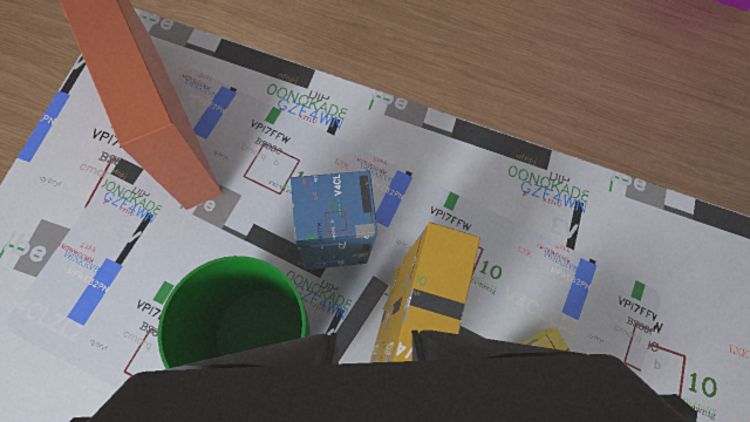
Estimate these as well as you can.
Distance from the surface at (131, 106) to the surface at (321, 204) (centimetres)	13.8
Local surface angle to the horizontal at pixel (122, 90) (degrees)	0
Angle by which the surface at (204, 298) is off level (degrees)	88
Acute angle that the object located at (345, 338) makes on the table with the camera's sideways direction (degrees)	56
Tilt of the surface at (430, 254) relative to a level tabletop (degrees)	0
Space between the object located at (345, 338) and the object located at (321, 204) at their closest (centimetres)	1.7
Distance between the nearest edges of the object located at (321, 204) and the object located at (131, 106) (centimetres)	7.8
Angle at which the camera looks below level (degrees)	73
